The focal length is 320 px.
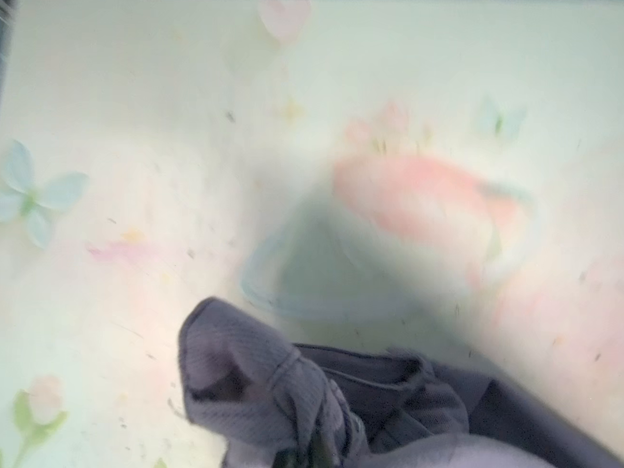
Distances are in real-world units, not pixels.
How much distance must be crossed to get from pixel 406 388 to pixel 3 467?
0.400 m

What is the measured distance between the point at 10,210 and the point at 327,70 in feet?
1.178

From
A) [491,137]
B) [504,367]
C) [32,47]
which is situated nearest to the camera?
[504,367]

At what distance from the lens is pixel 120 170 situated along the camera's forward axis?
330mm

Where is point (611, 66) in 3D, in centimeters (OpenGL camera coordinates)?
(27.0, 14.1, -30.4)

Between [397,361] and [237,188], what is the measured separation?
21.2cm

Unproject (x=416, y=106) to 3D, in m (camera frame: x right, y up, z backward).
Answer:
(0.098, 0.112, -0.312)

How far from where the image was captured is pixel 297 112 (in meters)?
0.320

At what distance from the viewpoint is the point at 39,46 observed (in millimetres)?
359

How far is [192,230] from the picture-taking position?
315mm

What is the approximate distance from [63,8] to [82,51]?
0.059 m

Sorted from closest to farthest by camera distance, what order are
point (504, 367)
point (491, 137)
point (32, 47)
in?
point (504, 367), point (491, 137), point (32, 47)

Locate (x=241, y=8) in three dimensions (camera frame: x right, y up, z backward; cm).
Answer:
(-7.4, 21.7, -34.1)

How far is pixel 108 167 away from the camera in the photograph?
332 mm

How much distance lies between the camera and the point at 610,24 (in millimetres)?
311

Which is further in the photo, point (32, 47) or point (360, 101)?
point (32, 47)

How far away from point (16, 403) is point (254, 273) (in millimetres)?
272

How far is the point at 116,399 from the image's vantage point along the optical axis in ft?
0.984

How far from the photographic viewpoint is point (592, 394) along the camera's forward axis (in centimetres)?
26.8

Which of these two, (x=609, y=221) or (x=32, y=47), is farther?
(x=32, y=47)

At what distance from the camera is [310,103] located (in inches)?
12.63

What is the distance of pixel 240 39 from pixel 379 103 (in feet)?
0.510

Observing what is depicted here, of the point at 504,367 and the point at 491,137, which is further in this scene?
the point at 491,137
